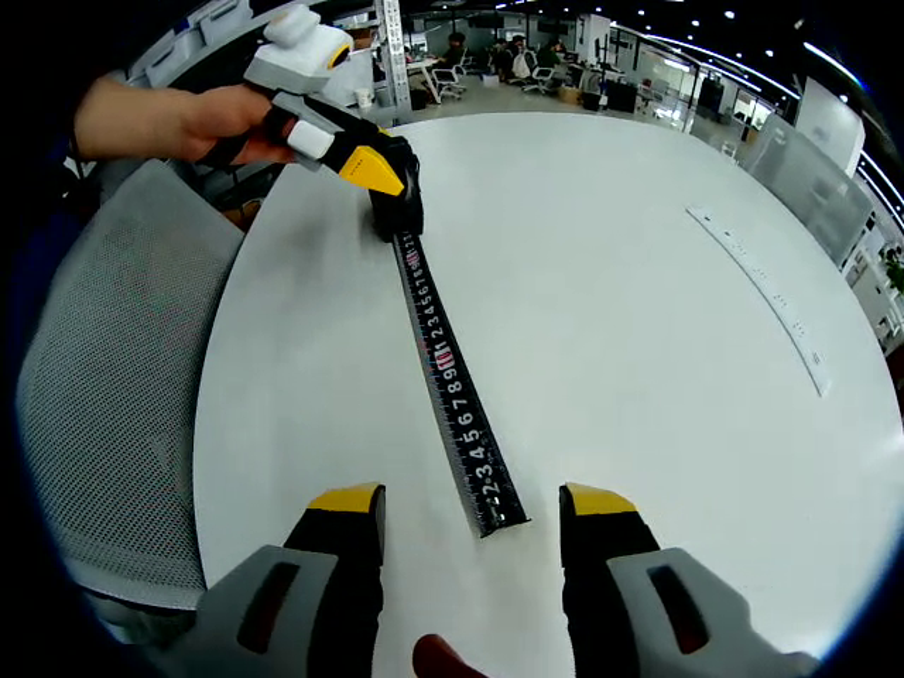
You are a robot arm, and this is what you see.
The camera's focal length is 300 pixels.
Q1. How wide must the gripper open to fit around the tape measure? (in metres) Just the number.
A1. 0.025

